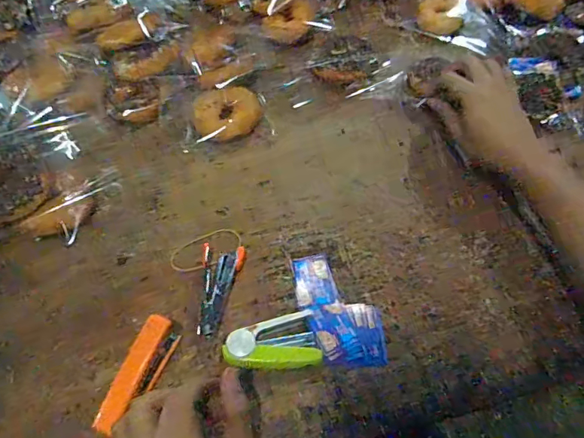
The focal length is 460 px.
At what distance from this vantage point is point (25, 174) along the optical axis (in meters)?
0.511

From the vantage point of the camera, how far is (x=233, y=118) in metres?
0.584

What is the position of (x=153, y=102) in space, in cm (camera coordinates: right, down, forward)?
(-17.7, -14.9, 59.6)

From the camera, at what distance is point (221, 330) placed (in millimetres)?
442

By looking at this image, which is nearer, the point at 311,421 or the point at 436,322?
the point at 311,421

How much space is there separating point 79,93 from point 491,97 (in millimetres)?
496

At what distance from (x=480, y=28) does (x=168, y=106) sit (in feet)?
1.622

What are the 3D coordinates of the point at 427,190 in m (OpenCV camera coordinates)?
(0.156, -0.033, 0.537)

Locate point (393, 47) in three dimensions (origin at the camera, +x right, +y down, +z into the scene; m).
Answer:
(0.150, -0.255, 0.689)

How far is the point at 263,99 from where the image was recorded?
611 mm

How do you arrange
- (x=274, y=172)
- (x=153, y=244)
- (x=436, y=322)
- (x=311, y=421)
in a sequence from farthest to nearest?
(x=274, y=172) → (x=153, y=244) → (x=436, y=322) → (x=311, y=421)

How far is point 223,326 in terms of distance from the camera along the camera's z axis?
44.5cm

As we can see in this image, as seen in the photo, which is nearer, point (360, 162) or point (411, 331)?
point (411, 331)

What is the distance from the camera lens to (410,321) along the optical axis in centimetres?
45.2

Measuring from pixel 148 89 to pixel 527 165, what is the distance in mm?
470

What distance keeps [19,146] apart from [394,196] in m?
0.432

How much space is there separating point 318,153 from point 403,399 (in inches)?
11.83

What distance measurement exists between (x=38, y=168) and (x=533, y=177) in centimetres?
54.8

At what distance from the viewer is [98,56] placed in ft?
1.972

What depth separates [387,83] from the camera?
2.010 ft

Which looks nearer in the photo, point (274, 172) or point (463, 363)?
point (463, 363)

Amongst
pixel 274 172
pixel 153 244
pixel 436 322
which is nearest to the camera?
pixel 436 322

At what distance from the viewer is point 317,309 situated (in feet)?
1.501
